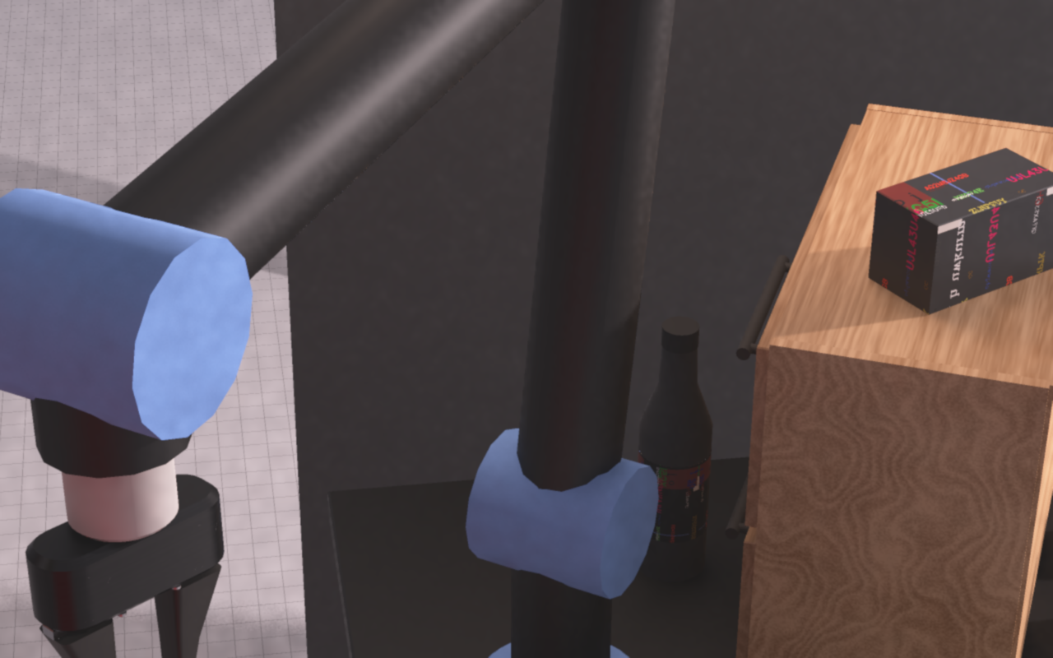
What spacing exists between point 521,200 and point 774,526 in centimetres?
71.6

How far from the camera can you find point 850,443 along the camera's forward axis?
64.43 inches

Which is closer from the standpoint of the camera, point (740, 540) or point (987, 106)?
point (740, 540)

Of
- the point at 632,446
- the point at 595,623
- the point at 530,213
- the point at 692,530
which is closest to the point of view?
the point at 595,623

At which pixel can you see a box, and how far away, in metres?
[963, 230], 1.635 metres

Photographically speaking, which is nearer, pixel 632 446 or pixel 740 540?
pixel 740 540

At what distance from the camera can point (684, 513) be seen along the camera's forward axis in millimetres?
1921

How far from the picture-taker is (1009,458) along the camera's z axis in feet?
5.266

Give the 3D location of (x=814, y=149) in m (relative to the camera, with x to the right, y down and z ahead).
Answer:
(0.290, -0.181, 2.349)

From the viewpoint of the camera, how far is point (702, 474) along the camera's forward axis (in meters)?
1.913

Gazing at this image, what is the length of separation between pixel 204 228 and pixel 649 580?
2.960 ft

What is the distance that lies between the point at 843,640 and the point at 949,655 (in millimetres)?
78

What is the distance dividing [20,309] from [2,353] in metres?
0.027

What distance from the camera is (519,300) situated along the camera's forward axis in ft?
7.823

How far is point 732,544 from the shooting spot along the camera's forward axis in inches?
78.79

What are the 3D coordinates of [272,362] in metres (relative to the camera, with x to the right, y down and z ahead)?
(-0.388, 0.051, 3.574)

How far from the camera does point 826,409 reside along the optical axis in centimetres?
162.8

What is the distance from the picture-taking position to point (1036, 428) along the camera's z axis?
158.7 cm
